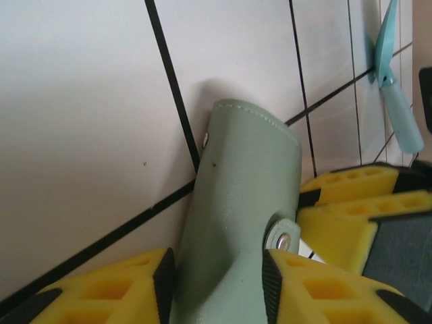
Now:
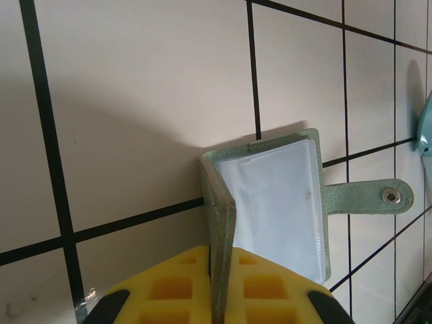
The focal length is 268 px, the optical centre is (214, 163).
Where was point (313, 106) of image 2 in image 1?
[257, 55]
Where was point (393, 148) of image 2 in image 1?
[353, 85]
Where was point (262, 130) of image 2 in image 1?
[191, 105]
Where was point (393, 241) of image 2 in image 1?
hidden
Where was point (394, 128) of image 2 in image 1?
[352, 63]
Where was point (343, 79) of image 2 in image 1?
[290, 12]
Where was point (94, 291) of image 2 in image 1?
out of view
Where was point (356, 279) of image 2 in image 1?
hidden
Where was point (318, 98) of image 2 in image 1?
[261, 43]
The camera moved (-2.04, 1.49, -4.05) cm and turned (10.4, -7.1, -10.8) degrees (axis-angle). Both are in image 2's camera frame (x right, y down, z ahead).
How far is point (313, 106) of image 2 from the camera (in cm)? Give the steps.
Match in image 1: (257, 55)
Lens distortion: small
With the camera's turn undone = (257, 55) rotated by (-10.4, 7.1, 10.8) degrees = (303, 118)
Shift in y = 118 - 106 = 12 px
Pixels from centre = 118 - 163 = -45 px
Depth = (focal length * move down - pixels from centre * move ahead) / shift = (268 * 1.49 - (-45) * (-4.05)) / 12 = (399.32 - 182.25) / 12 = 217.07 / 12 = 18.1 cm
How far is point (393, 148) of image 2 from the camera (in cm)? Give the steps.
Match in image 1: (353, 85)
Lens distortion: small
With the camera's turn undone = (353, 85) rotated by (-10.4, 7.1, 10.8) degrees = (402, 163)
Shift in y = 163 - 148 = 15 px
Pixels from centre = 163 - 163 = 0 px
Depth = (focal length * move down - pixels from centre * move ahead) / shift = (268 * 1.49 - 0 * (-4.05)) / 15 = (399.32 - 0) / 15 = 399.32 / 15 = 26.6 cm
